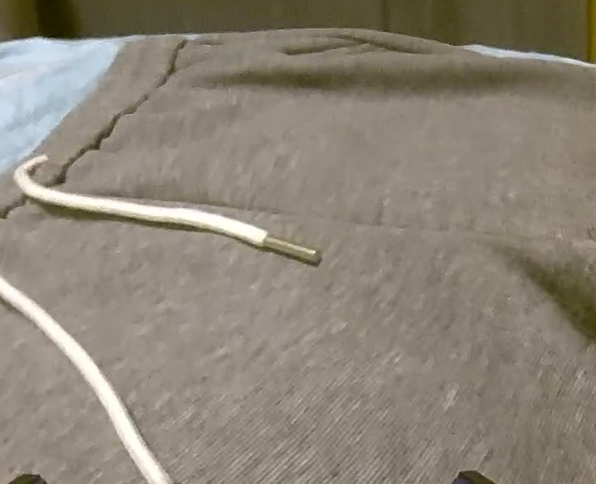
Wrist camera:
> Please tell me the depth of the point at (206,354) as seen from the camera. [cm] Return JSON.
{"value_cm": 18.2}
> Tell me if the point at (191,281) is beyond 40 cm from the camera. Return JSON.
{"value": false}
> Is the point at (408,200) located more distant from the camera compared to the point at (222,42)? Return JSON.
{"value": false}
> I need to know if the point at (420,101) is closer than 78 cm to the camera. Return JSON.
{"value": true}
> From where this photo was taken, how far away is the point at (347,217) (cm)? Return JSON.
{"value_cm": 23.2}
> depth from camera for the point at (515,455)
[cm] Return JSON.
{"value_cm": 14.1}
